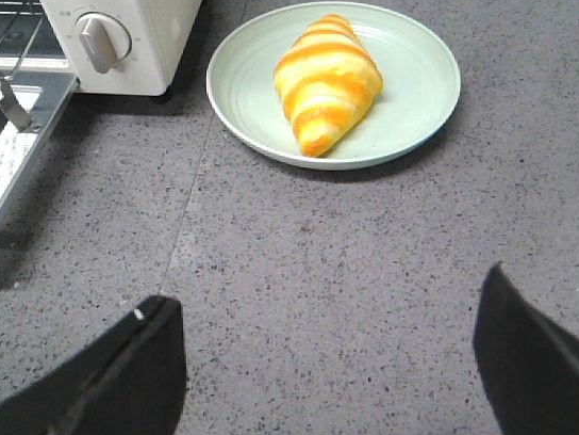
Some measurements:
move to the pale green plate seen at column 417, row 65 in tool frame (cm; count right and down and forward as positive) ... (+8, -1, +35)
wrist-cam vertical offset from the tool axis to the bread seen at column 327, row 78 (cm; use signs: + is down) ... -1
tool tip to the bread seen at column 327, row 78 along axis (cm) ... 28
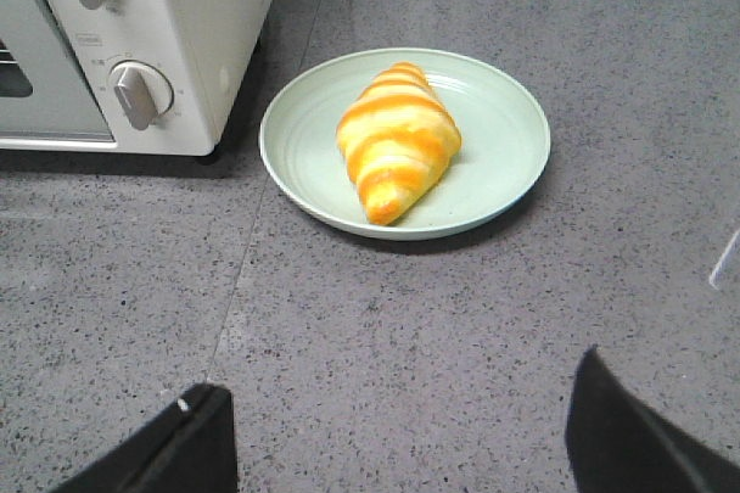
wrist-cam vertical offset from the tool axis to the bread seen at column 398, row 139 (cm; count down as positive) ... -1
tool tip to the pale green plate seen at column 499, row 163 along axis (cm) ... 32
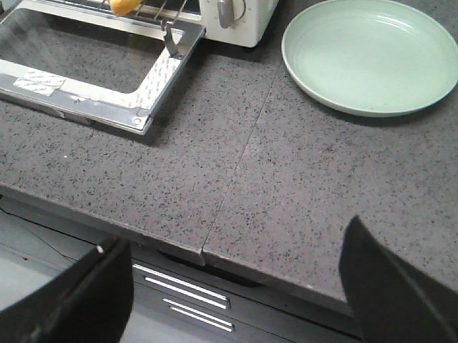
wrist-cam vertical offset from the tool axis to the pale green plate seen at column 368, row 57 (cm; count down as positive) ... -4
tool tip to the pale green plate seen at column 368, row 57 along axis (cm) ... 35
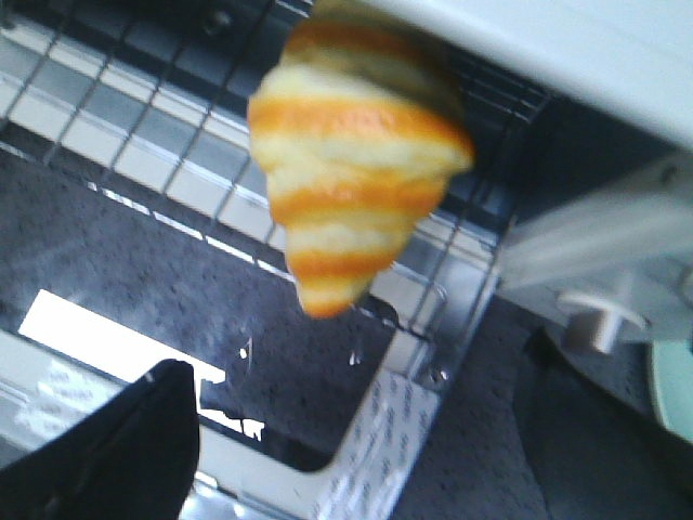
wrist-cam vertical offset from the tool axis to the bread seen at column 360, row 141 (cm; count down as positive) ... -4
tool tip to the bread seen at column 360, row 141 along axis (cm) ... 8
